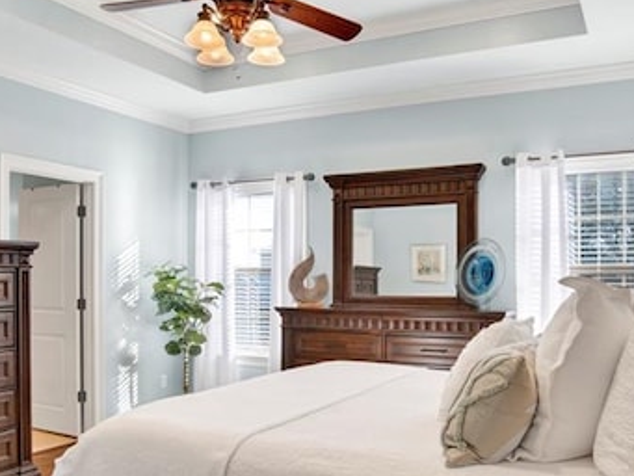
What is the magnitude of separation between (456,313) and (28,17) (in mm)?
3222

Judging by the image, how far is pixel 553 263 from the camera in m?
4.55

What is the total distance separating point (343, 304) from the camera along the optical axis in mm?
5208

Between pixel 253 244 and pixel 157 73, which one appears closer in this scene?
pixel 157 73

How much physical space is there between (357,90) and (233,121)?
51.9 inches

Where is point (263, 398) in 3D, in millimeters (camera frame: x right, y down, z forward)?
(-212, 633, 2545)

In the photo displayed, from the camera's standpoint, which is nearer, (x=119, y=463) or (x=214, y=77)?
(x=119, y=463)

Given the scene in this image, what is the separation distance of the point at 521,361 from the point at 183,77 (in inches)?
152

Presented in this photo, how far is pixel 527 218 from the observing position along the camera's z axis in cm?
467

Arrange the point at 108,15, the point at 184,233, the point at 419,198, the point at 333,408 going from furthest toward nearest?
the point at 184,233, the point at 419,198, the point at 108,15, the point at 333,408

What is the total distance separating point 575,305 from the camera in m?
1.81

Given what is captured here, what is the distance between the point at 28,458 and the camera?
4042 mm

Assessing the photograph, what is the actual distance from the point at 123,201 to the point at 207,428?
3753 mm

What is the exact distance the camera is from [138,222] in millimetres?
5591

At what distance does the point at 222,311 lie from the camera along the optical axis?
5.79 meters

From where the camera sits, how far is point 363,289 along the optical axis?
518 centimetres

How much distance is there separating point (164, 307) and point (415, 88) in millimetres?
2677

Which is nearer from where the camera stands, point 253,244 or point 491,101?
point 491,101

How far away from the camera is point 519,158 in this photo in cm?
470

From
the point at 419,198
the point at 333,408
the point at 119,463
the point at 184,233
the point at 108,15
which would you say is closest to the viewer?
the point at 119,463

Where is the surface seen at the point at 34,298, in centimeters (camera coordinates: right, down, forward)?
(-237, 51, 548)

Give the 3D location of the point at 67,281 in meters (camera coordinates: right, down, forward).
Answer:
(-2.02, 0.36, 5.30)

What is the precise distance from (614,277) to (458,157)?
1.40 meters
